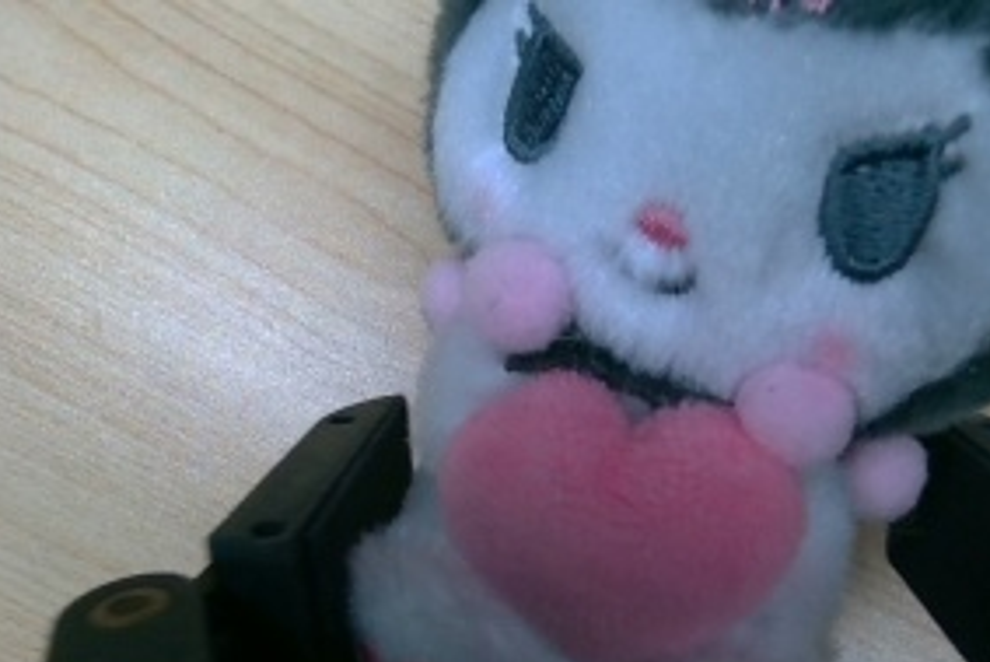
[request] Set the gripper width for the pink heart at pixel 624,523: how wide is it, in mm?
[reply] roughly 25 mm
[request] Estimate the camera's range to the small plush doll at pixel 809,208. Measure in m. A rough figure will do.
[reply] roughly 0.05 m
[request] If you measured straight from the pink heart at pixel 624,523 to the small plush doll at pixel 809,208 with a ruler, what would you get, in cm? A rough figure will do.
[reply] roughly 3 cm
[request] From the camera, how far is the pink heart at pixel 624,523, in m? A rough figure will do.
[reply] roughly 0.06 m
